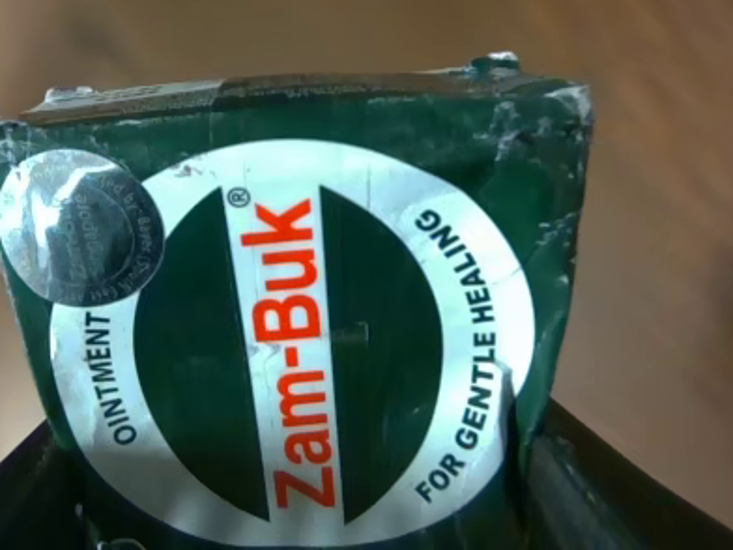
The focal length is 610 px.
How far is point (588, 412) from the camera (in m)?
0.222
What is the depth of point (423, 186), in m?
0.062
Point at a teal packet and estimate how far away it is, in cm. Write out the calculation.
Position in the image: (287, 238)
Endpoints: (24, 338), (569, 295)
Size in pixels = sqrt((569 - 24)^2 + (338 - 295)^2) = 547 px
Real size ≈ 6.1 cm
Depth = focal length * real size / size in pixels = 610 * 6.1 / 547 = 6.8 cm
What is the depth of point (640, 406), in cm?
21.4
